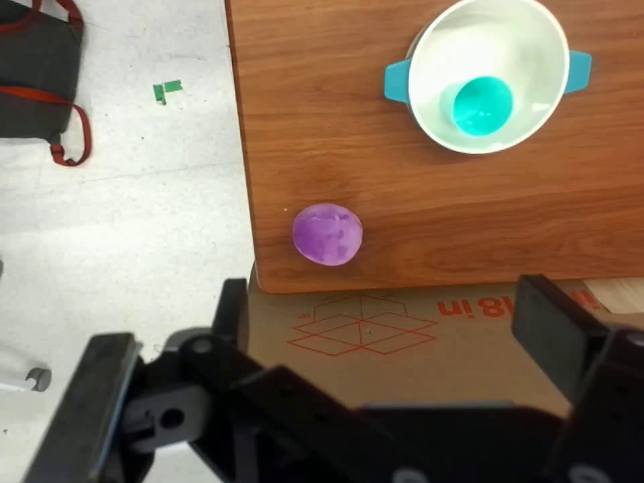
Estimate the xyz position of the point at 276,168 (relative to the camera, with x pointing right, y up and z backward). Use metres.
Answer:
(-0.047, 0.075, -0.498)

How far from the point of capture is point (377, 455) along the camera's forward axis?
0.244 feet

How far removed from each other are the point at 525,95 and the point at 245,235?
97.3 cm

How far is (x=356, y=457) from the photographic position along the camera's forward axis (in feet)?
0.243

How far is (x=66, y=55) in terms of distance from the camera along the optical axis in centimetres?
112.1

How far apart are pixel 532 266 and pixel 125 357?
1.641 feet

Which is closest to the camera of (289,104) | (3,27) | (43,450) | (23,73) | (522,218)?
(43,450)

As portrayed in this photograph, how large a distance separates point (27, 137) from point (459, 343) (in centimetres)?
111.7

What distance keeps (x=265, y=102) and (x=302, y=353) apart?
24.4 centimetres

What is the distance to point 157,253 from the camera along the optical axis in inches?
52.91

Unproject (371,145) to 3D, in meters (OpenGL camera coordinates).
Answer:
(0.049, 0.095, -0.490)

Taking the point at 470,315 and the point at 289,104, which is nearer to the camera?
the point at 289,104

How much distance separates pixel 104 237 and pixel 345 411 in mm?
1381

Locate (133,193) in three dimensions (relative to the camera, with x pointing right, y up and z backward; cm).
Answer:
(-50.1, 12.8, -128.5)

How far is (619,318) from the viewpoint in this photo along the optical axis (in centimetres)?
48.2

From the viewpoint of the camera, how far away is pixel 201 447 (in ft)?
0.369

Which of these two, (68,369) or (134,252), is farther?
(68,369)

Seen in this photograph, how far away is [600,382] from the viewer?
98mm

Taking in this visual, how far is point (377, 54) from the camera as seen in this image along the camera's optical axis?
46.0cm

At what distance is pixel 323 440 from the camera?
0.080m

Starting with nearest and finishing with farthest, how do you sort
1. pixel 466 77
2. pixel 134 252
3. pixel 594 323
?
1. pixel 594 323
2. pixel 466 77
3. pixel 134 252

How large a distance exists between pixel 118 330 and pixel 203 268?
341 mm

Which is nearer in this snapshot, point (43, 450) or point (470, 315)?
point (43, 450)
